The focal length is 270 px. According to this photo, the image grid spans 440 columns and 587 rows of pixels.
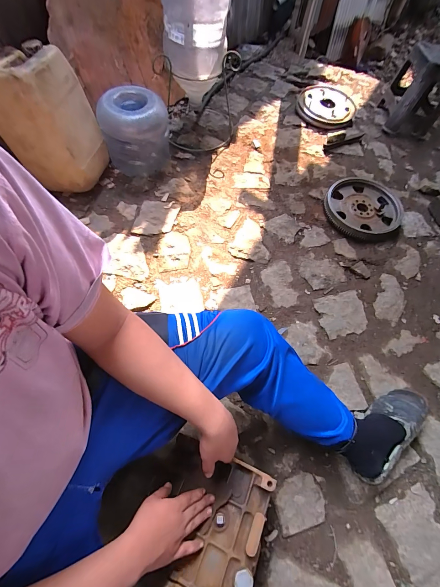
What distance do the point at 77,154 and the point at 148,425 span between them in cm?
90.4

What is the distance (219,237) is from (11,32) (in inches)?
34.80

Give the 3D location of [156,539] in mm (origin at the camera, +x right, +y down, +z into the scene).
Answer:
(-101, 392, 431)

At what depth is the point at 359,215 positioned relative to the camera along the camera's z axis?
1.12m

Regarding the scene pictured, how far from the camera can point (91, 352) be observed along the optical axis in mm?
409

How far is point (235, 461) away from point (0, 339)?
1.775ft

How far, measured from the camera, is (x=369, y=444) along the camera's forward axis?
68.8 cm

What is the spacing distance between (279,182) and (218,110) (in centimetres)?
55.9

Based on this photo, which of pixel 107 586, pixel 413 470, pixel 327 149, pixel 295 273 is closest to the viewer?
pixel 107 586

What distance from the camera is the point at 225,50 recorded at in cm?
100.3

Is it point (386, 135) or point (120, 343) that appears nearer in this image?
point (120, 343)

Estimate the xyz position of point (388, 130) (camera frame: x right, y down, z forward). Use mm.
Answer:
(859, -828, 1377)

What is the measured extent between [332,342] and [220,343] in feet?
1.79

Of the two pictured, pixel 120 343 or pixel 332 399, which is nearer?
pixel 120 343

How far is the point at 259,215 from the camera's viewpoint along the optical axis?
113.2 centimetres

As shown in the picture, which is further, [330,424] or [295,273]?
[295,273]

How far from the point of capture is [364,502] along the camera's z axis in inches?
28.47

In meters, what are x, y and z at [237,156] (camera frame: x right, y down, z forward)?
(0.080, -0.641, 1.267)

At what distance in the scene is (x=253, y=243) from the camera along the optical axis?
1058 millimetres

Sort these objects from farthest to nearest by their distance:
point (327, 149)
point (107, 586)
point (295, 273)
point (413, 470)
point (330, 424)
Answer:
point (327, 149)
point (295, 273)
point (413, 470)
point (330, 424)
point (107, 586)

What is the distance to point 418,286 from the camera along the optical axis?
1.02 meters

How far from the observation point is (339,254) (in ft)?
3.50

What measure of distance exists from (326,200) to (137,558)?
1239 mm
